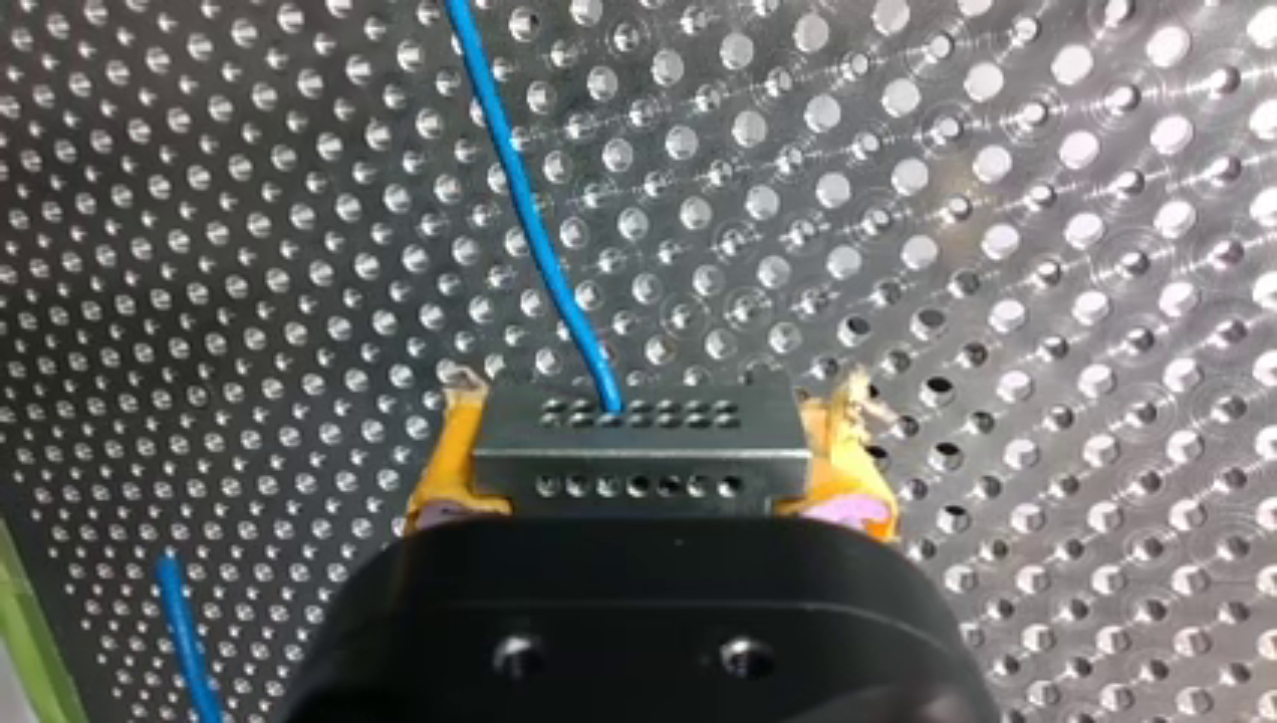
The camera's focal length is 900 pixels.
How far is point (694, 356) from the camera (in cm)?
27.8
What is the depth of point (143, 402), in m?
0.377
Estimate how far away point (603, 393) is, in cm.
12.4
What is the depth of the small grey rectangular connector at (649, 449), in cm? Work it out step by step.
True size ≈ 4.2 cm
Edge pixels: (477, 455), (805, 444)
Size in the image = √((805 - 477)² + (455 - 444)²) = 328 px
Distance from the camera = focal length · true size / size in the image = 900 · 4.2 / 328 = 11.5 cm
